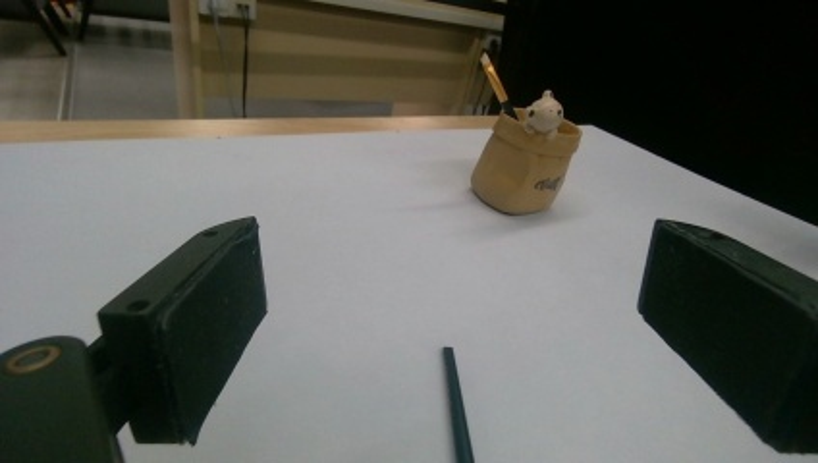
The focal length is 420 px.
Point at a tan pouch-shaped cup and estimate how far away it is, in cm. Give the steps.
Pixel: (521, 168)
Edge pixels: (502, 211), (538, 133)
Size in pixels = √((538 − 502)² + (211 − 133)²) = 86 px
True size ≈ 7.3 cm
Distance = focal length × true size / size in pixels = 420 × 7.3 / 86 = 35.7 cm
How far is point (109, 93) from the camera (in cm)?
212.6
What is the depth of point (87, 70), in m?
2.348
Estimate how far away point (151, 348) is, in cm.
6.0
